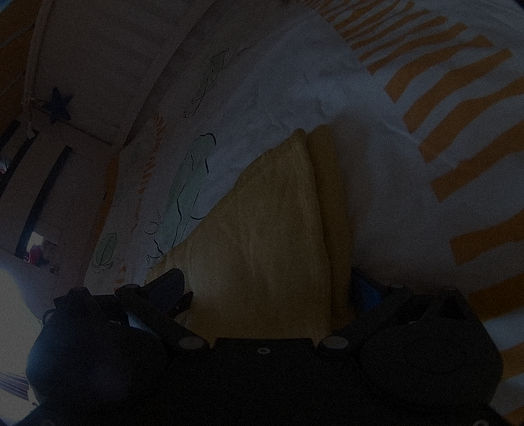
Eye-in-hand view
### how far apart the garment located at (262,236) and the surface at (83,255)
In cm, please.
117.7 cm

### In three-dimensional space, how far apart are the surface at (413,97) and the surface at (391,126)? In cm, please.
2.5 cm

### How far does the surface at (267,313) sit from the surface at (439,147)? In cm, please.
14.4 cm

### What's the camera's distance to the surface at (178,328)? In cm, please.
6.2 cm

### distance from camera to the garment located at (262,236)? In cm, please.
18.3 cm

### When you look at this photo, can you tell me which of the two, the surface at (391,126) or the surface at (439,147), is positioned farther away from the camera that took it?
the surface at (391,126)

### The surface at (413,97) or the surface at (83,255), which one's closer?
the surface at (413,97)

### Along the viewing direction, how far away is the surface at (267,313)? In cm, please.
15.1 cm

